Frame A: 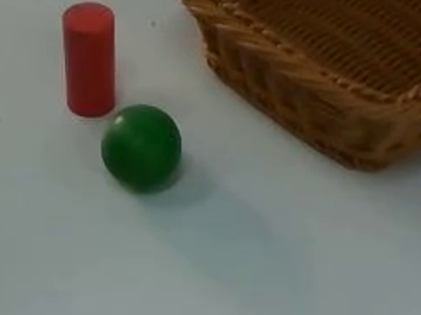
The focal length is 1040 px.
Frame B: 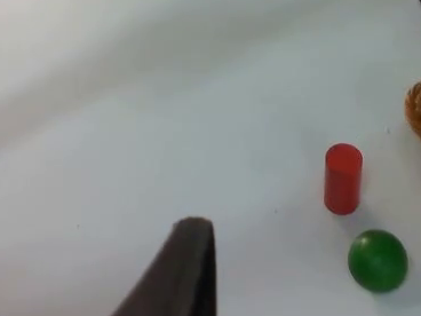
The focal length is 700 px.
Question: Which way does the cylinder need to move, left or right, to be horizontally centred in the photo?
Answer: left

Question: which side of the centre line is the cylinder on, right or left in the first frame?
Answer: left

